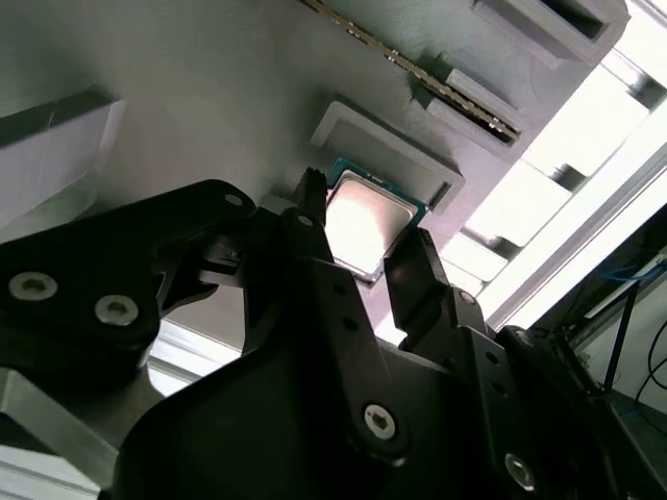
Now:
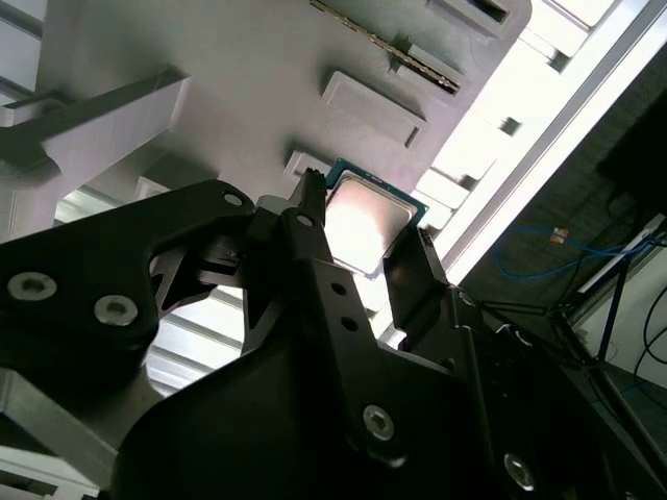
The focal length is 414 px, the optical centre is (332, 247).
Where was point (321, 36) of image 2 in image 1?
[314, 49]
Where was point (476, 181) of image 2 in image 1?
[518, 248]
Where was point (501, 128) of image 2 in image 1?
[556, 179]
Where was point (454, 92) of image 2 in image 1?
[511, 140]
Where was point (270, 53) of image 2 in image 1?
[239, 71]
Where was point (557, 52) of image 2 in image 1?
[646, 81]
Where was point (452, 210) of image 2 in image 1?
[484, 283]
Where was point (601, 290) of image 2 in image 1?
[607, 312]
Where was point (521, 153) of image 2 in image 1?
[583, 215]
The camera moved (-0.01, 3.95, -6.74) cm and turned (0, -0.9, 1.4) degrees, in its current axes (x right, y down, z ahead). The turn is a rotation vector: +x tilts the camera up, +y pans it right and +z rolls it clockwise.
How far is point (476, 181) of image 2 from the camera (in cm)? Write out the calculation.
Same point in image 1: (518, 248)
Lens distortion: small
Corrected for the turn = (518, 248) rotated by (0, 0.9, -1.4) degrees = (526, 243)
Parallax in y = 243 − 181 = 62 px
Pixels from centre = 243 − 247 = -4 px
Depth = (focal length × move down − pixels from centre × move ahead) / parallax = (414 × 3.95 − (-4) × (-6.74)) / 62 = (1635.3 − 26.96) / 62 = 1608.34 / 62 = 25.9 cm
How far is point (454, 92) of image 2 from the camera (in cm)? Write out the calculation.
Same point in image 1: (511, 140)
Lens distortion: small
Corrected for the turn = (511, 140) rotated by (0, 0.9, -1.4) degrees = (516, 135)
Parallax in x = 516 − 454 = 62 px
Pixels from centre = 516 − 332 = 184 px
Depth = (focal length × move right − pixels from centre × move ahead) / parallax = (414 × (-0.01) − 184 × (-6.74)) / 62 = (-4.14 − (-1240.16)) / 62 = 1236.02 / 62 = 19.9 cm
